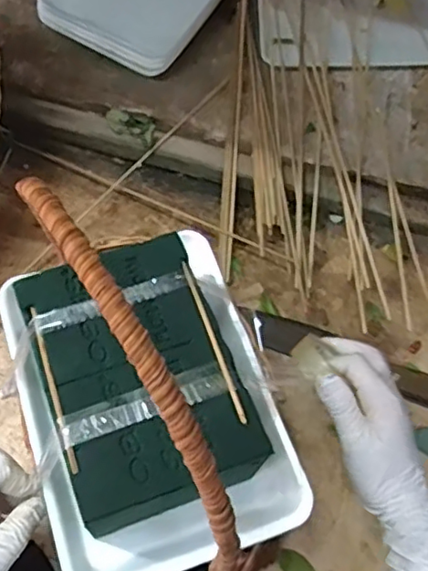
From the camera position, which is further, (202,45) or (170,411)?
(202,45)

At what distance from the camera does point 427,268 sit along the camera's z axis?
0.649m

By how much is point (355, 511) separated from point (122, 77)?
53.3 centimetres

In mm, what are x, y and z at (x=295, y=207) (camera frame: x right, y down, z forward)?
(86, -82, 647)

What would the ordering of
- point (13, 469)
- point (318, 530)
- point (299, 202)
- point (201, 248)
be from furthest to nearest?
point (299, 202) → point (318, 530) → point (201, 248) → point (13, 469)

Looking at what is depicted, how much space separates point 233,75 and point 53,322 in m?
0.465

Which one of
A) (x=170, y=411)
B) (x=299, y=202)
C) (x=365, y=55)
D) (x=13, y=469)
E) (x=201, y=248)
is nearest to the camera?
(x=170, y=411)

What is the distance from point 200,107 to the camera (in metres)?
0.693

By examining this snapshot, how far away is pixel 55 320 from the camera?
354mm

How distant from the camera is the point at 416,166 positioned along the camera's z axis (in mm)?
665

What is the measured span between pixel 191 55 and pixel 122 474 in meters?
0.563

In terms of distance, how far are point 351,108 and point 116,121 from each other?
0.866ft

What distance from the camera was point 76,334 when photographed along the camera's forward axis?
1.151 ft

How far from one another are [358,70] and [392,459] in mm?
475

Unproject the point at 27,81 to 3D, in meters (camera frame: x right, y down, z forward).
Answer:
(-0.208, -0.226, 0.674)

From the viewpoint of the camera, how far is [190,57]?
73.3 cm

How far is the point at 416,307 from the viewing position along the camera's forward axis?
2.047ft

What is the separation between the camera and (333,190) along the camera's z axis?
25.54 inches

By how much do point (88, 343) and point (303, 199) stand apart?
0.366m

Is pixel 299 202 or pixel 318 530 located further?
pixel 299 202

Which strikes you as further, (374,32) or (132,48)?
(374,32)

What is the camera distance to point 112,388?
0.338 metres

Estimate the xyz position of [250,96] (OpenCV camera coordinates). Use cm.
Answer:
(4.1, -21.4, 70.0)
